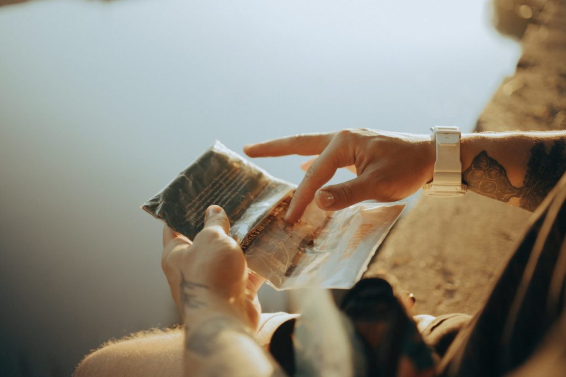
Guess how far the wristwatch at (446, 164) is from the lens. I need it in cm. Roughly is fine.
52 cm.

